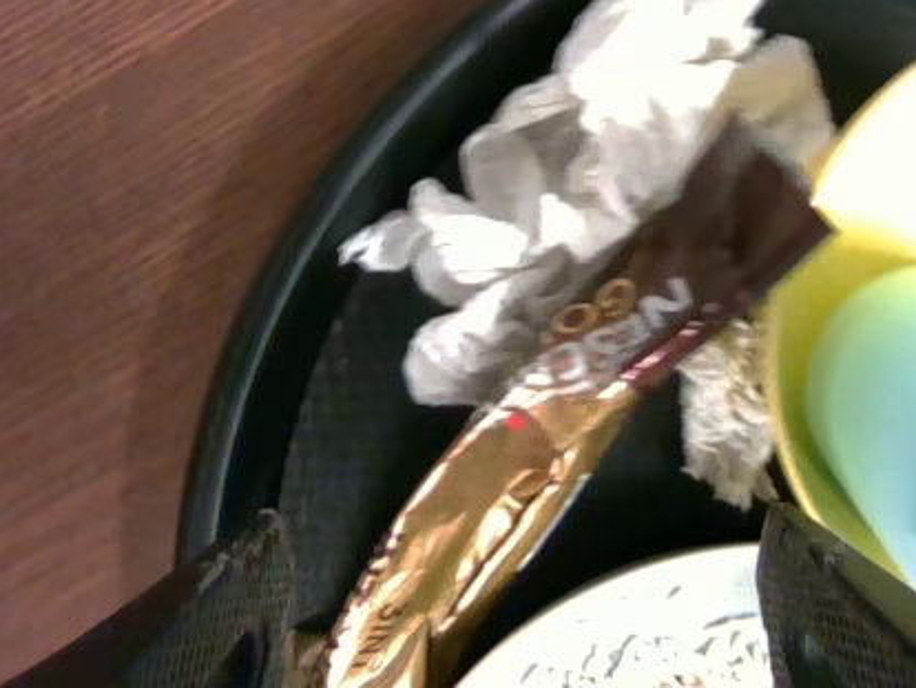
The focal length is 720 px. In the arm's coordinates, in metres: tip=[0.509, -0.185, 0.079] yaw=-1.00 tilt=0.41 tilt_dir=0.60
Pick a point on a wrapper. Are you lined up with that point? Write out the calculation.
Wrapper: at (717, 246)
Spot straight below the gripper: (529, 450)
Offset right in the picture ~ 0.033 m
Offset up in the picture ~ 0.041 m
Picture right, in the arm's axes = (cos(yaw), sin(yaw)) = (cos(-1.00), sin(-1.00)) = (0.540, -0.841)
Picture up, in the arm's axes = (-sin(yaw), cos(yaw)) = (0.841, 0.540)
Move = offset right * picture right + offset up * picture up = 0.033 * (0.540, -0.841) + 0.041 * (0.841, 0.540) = (0.052, -0.006) m
Goal = tip + move = (0.509, -0.185) + (0.052, -0.006) = (0.561, -0.191) m
Distance to move = sqrt(0.052**2 + (-0.006)**2) = 0.052 m
Lined up (within 0.02 m)? 0.052 >= 0.02, so no
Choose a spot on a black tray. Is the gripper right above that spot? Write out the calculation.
Black tray: at (319, 445)
Spot straight below the gripper: (529, 450)
Offset right in the picture ~ -0.052 m
Offset up in the picture ~ -0.009 m
Picture right, in the arm's axes = (cos(yaw), sin(yaw)) = (cos(-1.00), sin(-1.00)) = (0.540, -0.841)
Picture up, in the arm's axes = (-sin(yaw), cos(yaw)) = (0.841, 0.540)
Move = offset right * picture right + offset up * picture up = -0.052 * (0.540, -0.841) + (-0.009) * (0.841, 0.540) = (-0.036, 0.039) m
Goal = tip + move = (0.509, -0.185) + (-0.036, 0.039) = (0.473, -0.146) m
Distance to move = sqrt((-0.036)**2 + 0.039**2) = 0.053 m
Lined up (within 0.02 m)? 0.053 >= 0.02, so no
